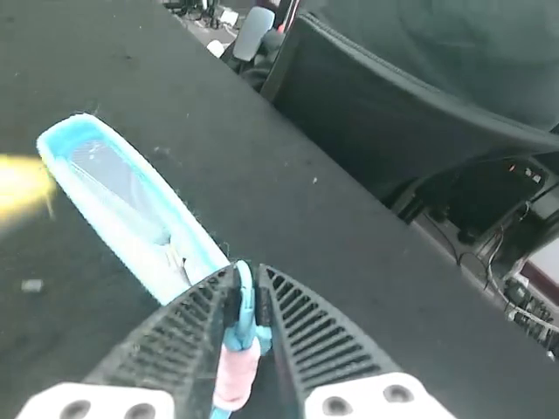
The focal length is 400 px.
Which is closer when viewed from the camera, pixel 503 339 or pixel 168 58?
pixel 503 339

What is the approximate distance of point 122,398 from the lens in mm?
74

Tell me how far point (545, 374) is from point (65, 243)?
0.48 metres

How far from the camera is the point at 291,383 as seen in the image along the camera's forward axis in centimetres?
8.8

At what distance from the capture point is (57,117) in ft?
1.39

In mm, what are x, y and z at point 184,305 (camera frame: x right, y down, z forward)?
(-25, 28, 109)

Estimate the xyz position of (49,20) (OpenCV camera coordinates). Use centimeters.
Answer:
(-30.1, -24.6, 53.0)

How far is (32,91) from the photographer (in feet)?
1.43

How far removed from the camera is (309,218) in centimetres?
44.2

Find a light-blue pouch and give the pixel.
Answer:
(114, 188)

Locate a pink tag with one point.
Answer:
[234, 370]

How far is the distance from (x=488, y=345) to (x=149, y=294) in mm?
339

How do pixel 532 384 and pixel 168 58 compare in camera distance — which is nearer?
pixel 532 384

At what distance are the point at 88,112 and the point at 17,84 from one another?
81 mm

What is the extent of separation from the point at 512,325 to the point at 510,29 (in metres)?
0.36

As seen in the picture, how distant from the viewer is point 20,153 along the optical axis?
377 millimetres

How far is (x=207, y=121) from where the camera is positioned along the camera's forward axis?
0.50 metres

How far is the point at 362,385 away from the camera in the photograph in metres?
0.08

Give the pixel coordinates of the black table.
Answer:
(288, 201)

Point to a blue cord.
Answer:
[243,300]

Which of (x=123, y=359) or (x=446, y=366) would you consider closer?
(x=123, y=359)
